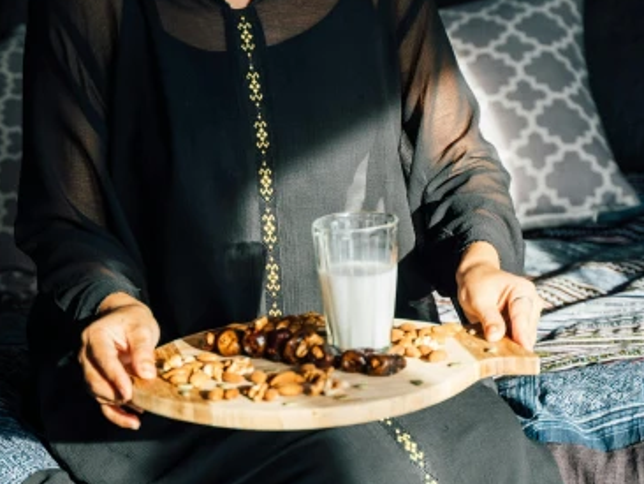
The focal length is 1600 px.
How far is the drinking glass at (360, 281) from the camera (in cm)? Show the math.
Opposite edges: (354, 211), (358, 350)
Actual span ~ 12.8 cm
Apparent span = sqrt((358 - 354)**2 + (350 - 211)**2) = 139 px
Depth = focal length * actual span / apparent span = 1600 * 12.8 / 139 = 147.3 cm
